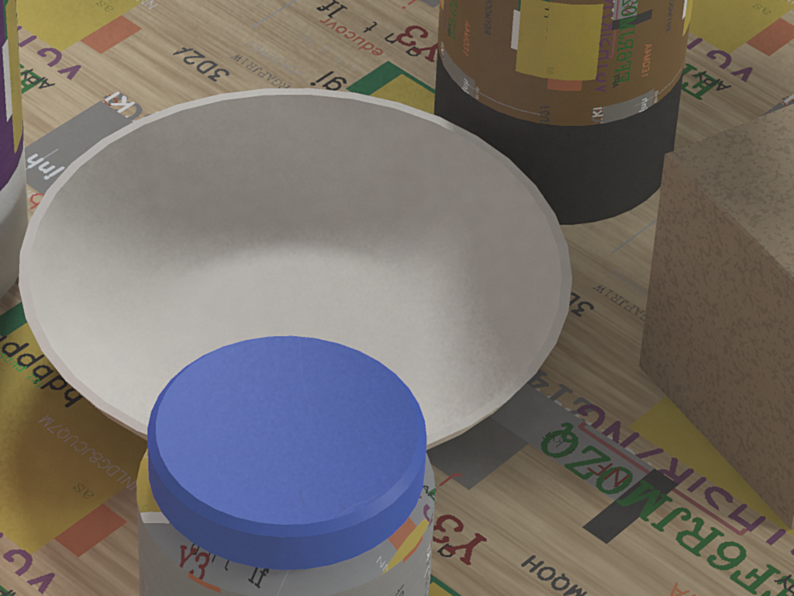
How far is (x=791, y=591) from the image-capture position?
2.896 feet

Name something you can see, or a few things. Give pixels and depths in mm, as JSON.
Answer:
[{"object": "bowl", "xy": [296, 251], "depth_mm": 969}]

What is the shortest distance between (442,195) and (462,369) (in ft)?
0.212

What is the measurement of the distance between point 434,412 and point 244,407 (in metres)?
0.170

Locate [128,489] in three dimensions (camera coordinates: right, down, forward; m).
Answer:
(-0.075, 0.053, 0.901)

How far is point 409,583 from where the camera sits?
756 millimetres

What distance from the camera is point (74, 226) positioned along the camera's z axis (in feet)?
3.101

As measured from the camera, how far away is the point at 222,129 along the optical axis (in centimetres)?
97.6

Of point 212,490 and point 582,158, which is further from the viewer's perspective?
point 582,158

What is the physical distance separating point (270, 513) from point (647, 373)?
0.236 metres

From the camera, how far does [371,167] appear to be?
3.207 ft

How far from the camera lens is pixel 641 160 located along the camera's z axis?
982 millimetres

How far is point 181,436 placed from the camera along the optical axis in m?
0.745

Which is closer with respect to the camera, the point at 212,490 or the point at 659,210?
the point at 212,490

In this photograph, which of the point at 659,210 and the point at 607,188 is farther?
the point at 607,188

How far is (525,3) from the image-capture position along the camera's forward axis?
36.70 inches

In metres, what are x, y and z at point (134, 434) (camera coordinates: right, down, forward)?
(-0.075, 0.039, 0.917)

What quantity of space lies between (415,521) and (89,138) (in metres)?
0.295
